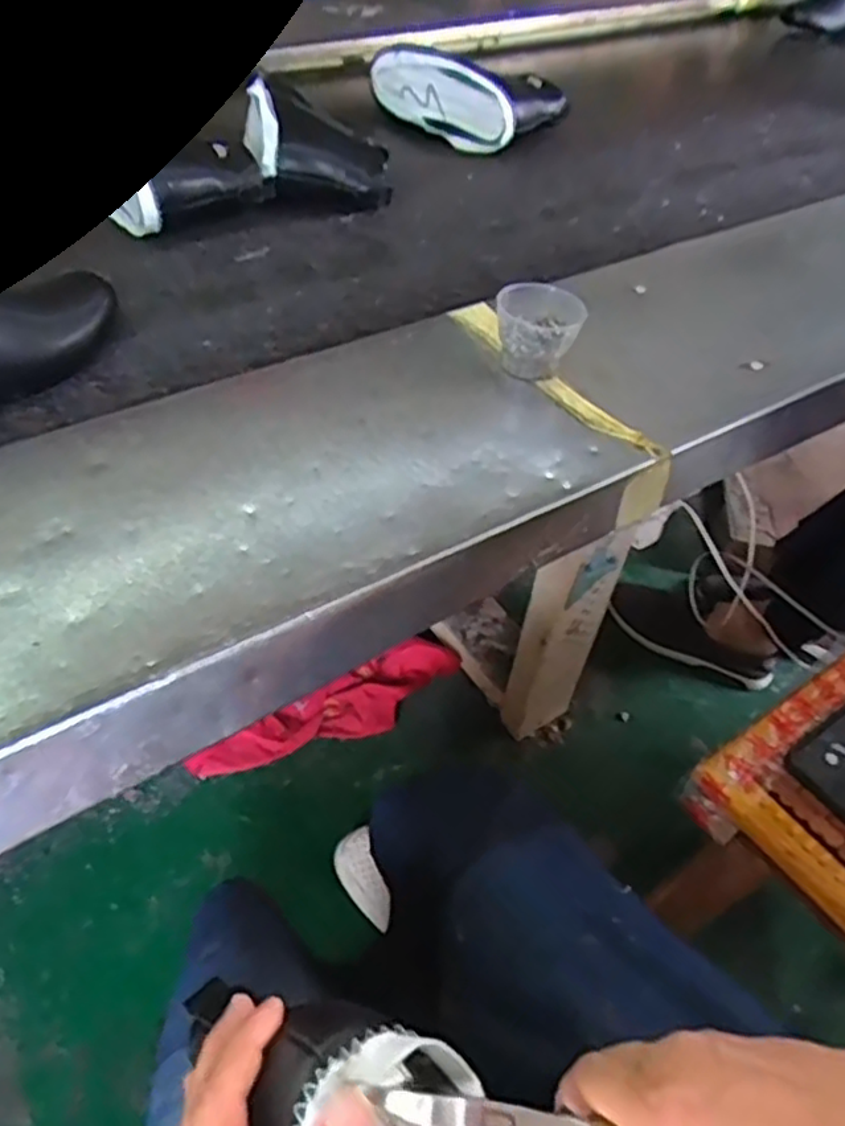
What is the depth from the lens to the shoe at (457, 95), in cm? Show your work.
Edge pixels: (369, 66), (561, 116)
True size across the view ≈ 26.1 cm
Apparent size = √((561 - 369)² + (116 - 66)²) = 198 px
Focal length ≈ 770 px
Depth = focal length × true size / apparent size = 770 × 26.1 / 198 = 101.5 cm
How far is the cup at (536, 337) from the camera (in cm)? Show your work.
Edge pixels: (537, 282), (537, 381)
True size across the view ≈ 7.4 cm
Apparent size = 381 - 282 = 99 px
Depth = focal length × true size / apparent size = 770 × 7.4 / 99 = 57.6 cm
